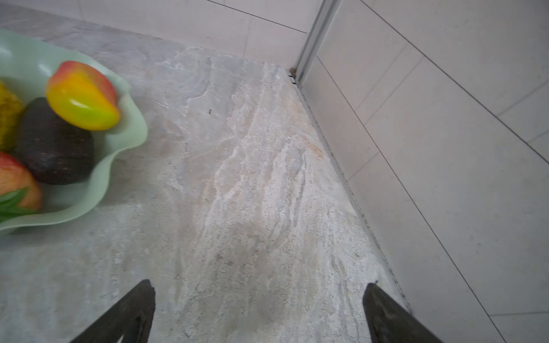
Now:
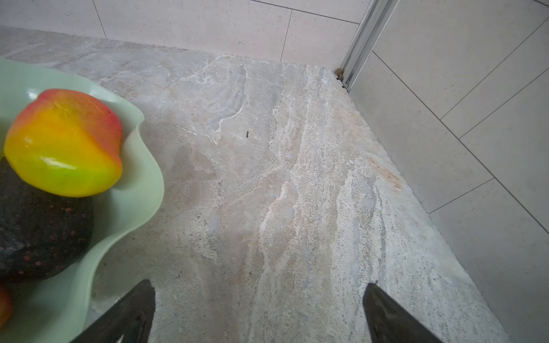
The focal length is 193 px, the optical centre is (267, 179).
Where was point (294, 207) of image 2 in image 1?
[241, 163]
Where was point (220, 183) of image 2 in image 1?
[186, 143]
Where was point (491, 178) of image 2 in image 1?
[378, 151]
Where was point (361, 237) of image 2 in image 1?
[287, 185]
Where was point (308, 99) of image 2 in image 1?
[263, 89]
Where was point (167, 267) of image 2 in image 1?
[146, 192]
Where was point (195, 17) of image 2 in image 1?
[168, 12]
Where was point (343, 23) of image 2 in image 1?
[294, 31]
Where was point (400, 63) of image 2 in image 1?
[333, 68]
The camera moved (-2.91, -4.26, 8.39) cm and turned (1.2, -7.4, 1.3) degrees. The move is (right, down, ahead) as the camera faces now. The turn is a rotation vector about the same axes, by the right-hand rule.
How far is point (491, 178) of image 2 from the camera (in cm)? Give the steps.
Same point in image 1: (378, 151)
Lens distortion: small
Corrected for the turn = (378, 151) rotated by (-1.2, 7.4, -1.3) degrees = (413, 150)
Parallax in x = 413 − 491 = -78 px
Pixels from centre = 413 − 267 = 146 px
Depth = (focal length × move right − pixels from centre × move ahead) / parallax = (193 × (-2.91) − 146 × 8.39) / (-78) = (-561.63 − 1224.94) / (-78) = -1786.57 / (-78) = 22.9 cm
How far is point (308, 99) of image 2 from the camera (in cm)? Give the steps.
Same point in image 1: (263, 89)
Lens distortion: small, but non-square pixels can throw off triangulation
Estimated depth ≈ 31.8 cm
